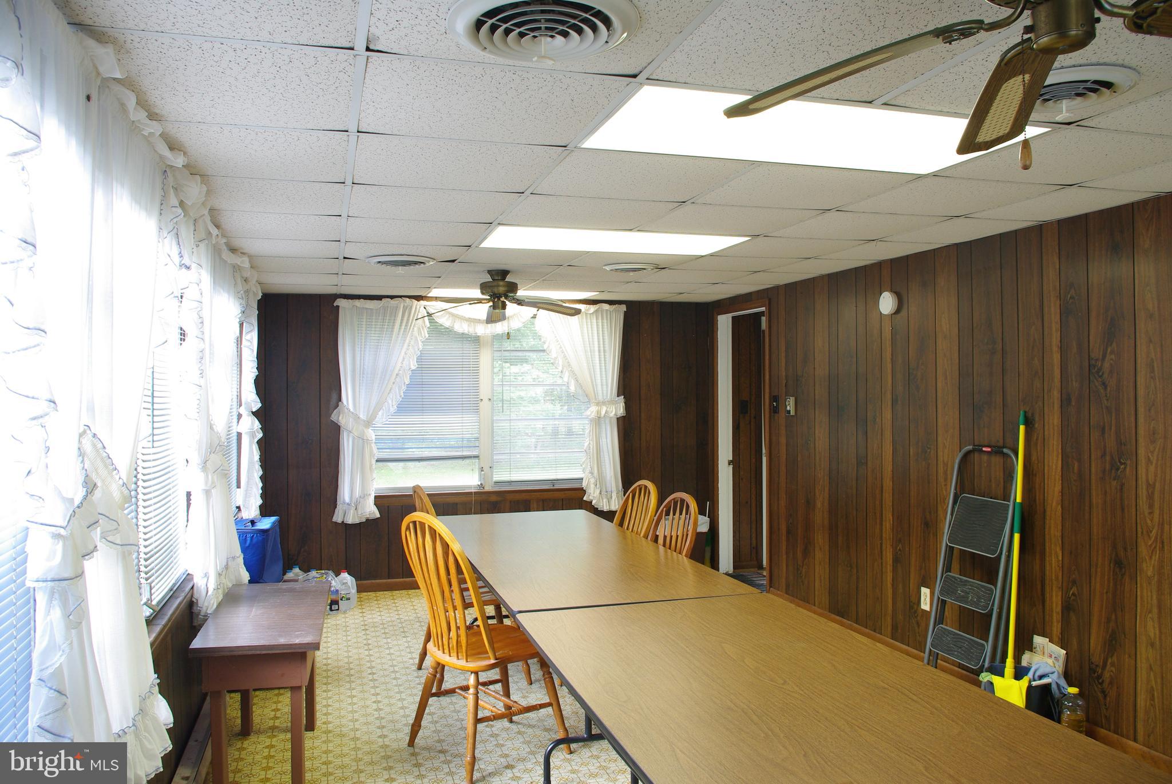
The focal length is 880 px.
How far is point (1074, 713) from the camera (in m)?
3.442
